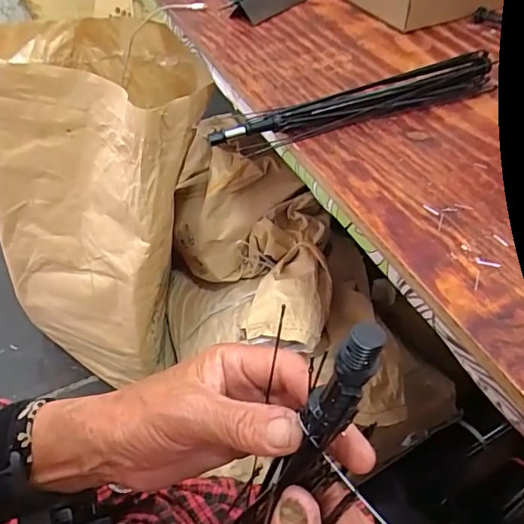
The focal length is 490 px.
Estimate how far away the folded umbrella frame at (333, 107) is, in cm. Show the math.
Edge pixels: (208, 141), (492, 67)
Actual span ≈ 31.6 cm
Span in the image = √((492 - 208)² + (141 - 67)²) = 293 px
Depth = focal length × actual span / span in the image = 490 × 31.6 / 293 = 52.8 cm
